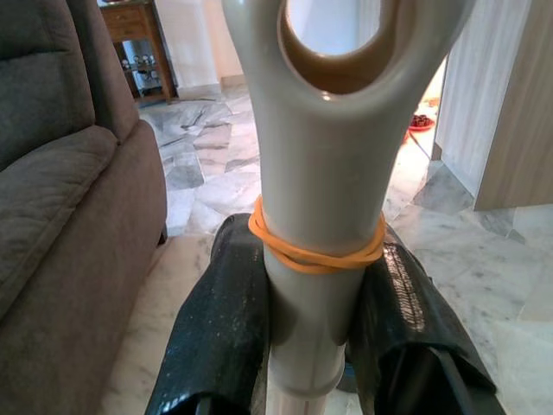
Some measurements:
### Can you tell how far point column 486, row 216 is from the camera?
131.6 cm

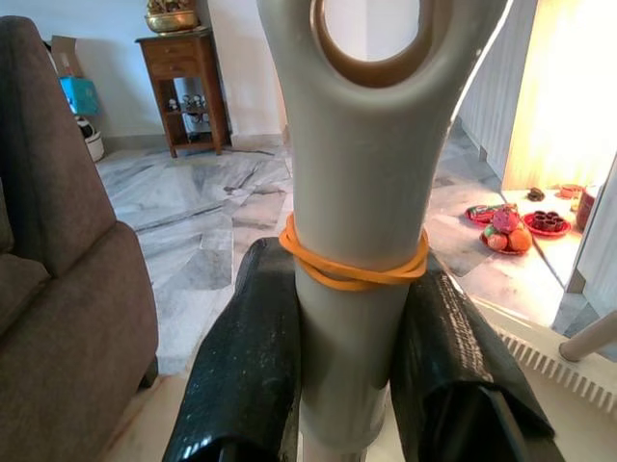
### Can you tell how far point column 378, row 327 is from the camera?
6.7 cm

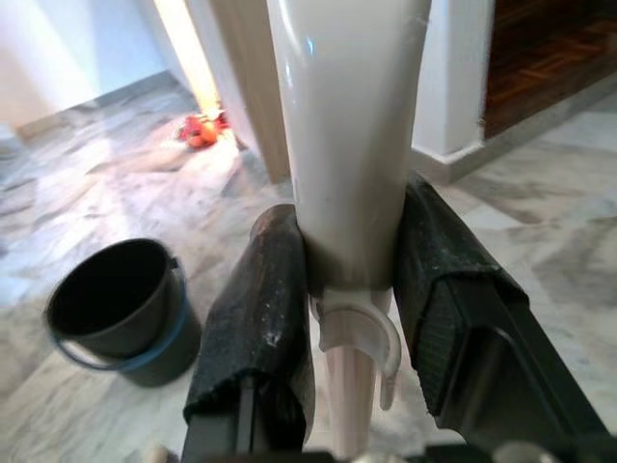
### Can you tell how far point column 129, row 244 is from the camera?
99.6 cm

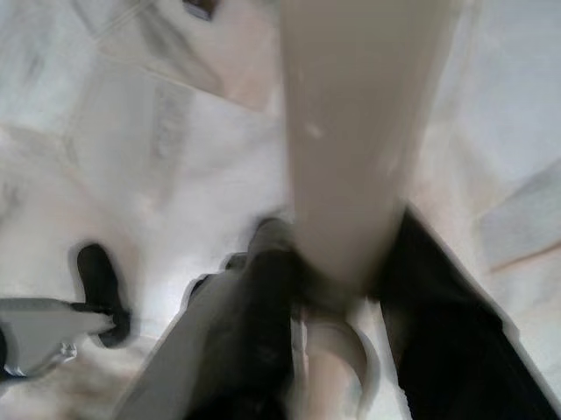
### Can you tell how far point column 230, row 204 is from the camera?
63.4 cm

